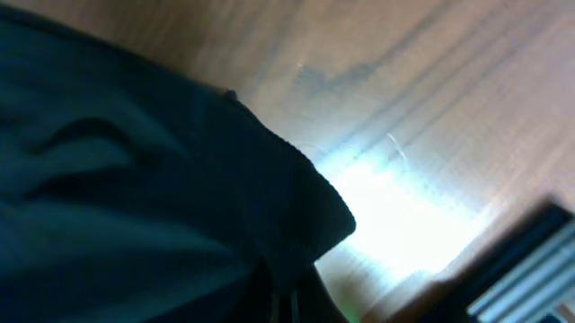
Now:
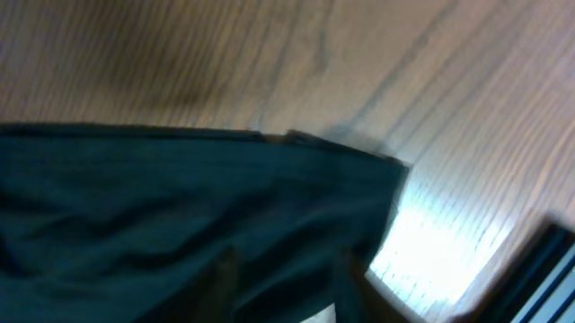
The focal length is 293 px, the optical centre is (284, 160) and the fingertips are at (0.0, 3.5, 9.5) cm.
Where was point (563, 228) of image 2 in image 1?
[562, 209]
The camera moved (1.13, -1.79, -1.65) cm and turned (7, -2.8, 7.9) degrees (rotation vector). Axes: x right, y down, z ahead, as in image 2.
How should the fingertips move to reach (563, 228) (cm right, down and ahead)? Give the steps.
Same point in image 1: (562, 209)
Lens distortion: small
With the camera's turn undone = (562, 209) rotated by (-7, 2.8, -7.9) degrees = (604, 207)
Parallax in x = 604 - 563 = 41 px
Pixels from centre = 604 - 284 = 320 px
Depth = (focal length * move right - pixels from centre * move ahead) / parallax = (293 * 1.13 - 320 * (-1.65)) / 41 = (331.09 - (-528)) / 41 = 859.09 / 41 = 21.0 cm
Right of the camera: about 20.3 cm
Down from the camera: about 5.0 cm
From the fingertips = (right, down, depth) - fingertips = (20.3, 5.0, 21.0) - (0.0, 3.5, 9.5) = (20.3, 1.5, 11.5) cm
Between the fingers? no
